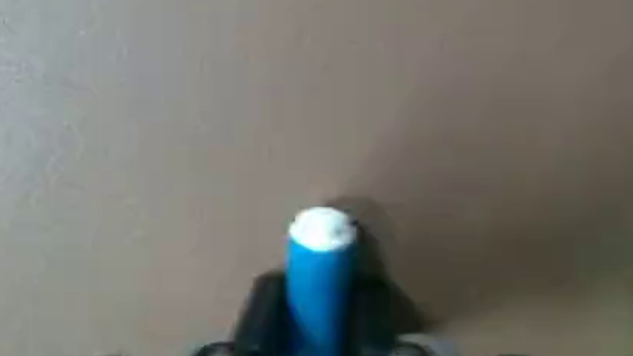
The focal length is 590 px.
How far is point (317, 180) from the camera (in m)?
0.147
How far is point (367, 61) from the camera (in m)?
0.140
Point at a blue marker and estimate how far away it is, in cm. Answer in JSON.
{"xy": [320, 233], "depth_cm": 13.5}
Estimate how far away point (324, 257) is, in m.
0.132
